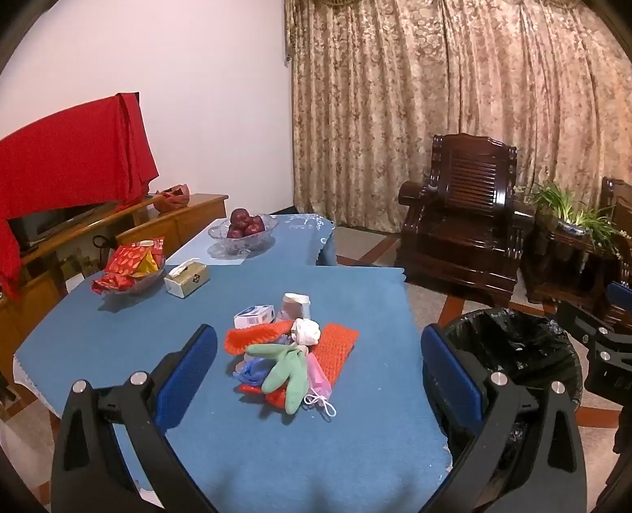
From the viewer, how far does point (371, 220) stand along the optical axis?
2457mm

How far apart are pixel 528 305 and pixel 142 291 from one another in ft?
6.607

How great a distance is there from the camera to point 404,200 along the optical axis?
1393mm

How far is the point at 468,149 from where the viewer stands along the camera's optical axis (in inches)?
60.13

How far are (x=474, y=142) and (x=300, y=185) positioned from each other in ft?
6.257

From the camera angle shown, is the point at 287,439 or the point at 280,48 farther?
the point at 280,48

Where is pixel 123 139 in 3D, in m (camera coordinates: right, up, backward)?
(-1.087, 0.662, -0.964)

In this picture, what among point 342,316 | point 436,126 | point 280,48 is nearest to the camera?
point 342,316

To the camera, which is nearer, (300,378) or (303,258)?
(300,378)

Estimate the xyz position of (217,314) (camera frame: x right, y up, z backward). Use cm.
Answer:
(-24.3, -14.3, -56.7)

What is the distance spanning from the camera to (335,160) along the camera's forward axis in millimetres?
2400

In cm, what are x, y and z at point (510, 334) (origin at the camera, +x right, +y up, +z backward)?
(44.0, -17.6, -41.4)

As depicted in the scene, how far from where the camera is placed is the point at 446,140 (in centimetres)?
160.8

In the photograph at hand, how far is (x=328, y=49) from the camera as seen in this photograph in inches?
75.17

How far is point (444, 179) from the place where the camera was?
1677 millimetres

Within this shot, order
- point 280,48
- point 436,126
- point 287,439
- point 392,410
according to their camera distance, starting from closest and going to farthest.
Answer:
point 287,439 < point 392,410 < point 436,126 < point 280,48

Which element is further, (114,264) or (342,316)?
(114,264)

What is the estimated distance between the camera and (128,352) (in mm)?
426

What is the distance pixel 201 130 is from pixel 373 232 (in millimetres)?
1851

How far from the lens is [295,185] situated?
2.800m

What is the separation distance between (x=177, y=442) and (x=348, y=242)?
6.741 feet

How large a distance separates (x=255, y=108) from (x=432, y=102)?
163.2 cm

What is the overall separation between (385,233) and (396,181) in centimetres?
52.8
